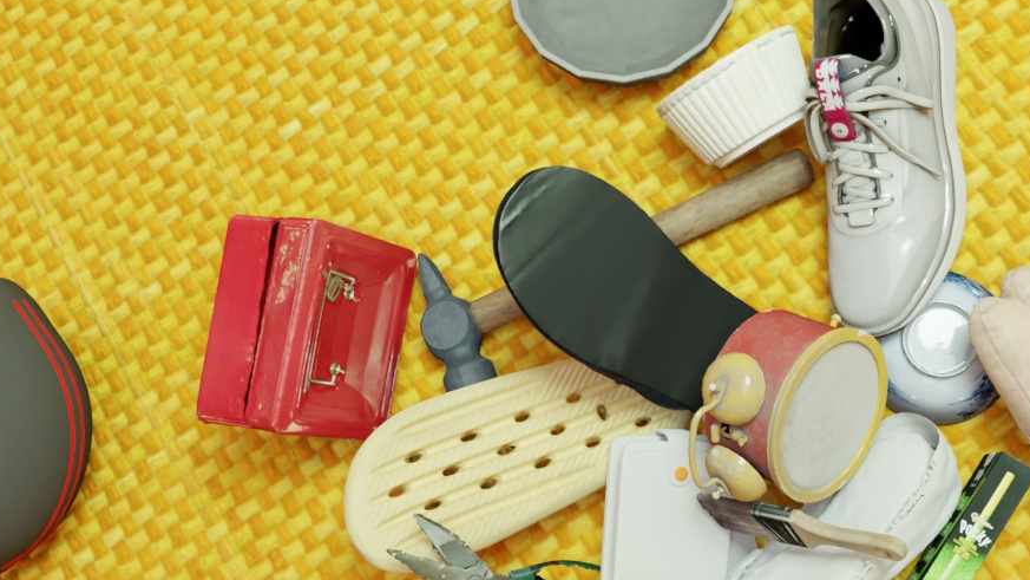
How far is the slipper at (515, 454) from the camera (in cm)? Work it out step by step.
Opposite edges: (353, 545), (687, 412)
Physical span across the view ~ 26.3 cm
Span in pixels = sqrt((687 - 353)**2 + (545 - 412)**2) = 360 px
Focal length ~ 1080 px
Depth = focal length * physical span / span in pixels = 1080 * 26.3 / 360 = 78.9 cm
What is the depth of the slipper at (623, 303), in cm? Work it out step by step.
Opposite edges: (504, 197), (706, 370)
Physical span across the view ~ 18.6 cm
Span in pixels = sqrt((706 - 504)**2 + (370 - 197)**2) = 266 px
Depth = focal length * physical span / span in pixels = 1080 * 18.6 / 266 = 75.5 cm
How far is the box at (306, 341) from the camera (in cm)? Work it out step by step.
Opposite edges: (324, 220), (287, 434)
Physical span across the view ~ 16.2 cm
Span in pixels = sqrt((324 - 287)**2 + (434 - 220)**2) = 217 px
Depth = focal length * physical span / span in pixels = 1080 * 16.2 / 217 = 80.6 cm
